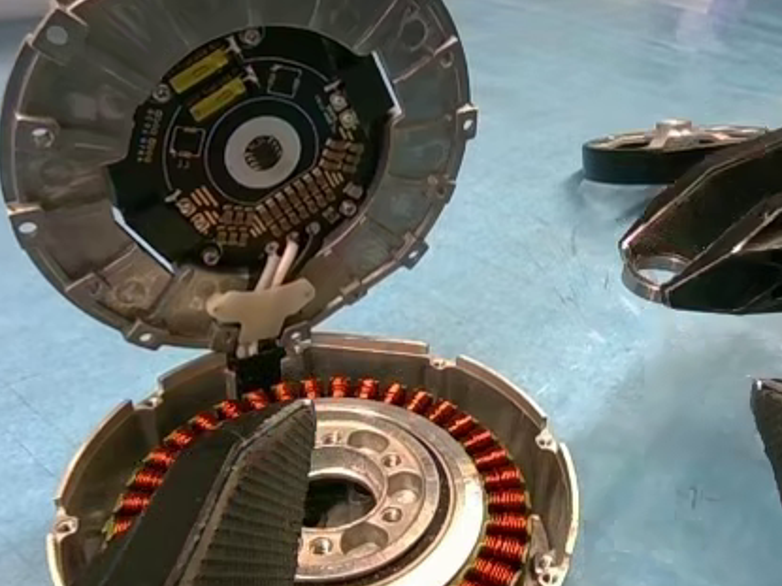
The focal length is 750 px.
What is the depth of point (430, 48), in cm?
14.3
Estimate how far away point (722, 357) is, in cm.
23.3
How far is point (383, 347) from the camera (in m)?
0.169
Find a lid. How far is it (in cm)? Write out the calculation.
Pixel: (240, 115)
Opposite edges: (22, 247), (447, 11)
Span in pixels = sqrt((447 - 22)^2 + (247 - 11)^2) = 486 px
True span: about 8.6 cm
Depth = focal length * true span / span in pixels = 750 * 8.6 / 486 = 13.3 cm
